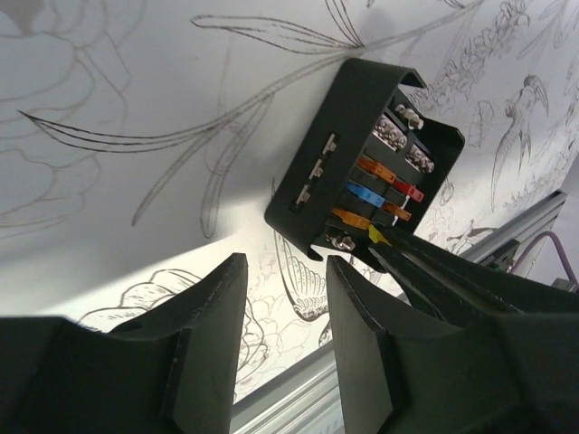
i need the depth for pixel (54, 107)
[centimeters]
9.9 cm.
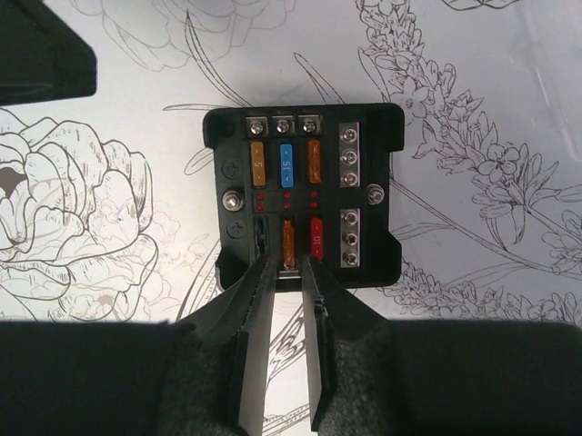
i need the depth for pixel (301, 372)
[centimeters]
21.8 cm.
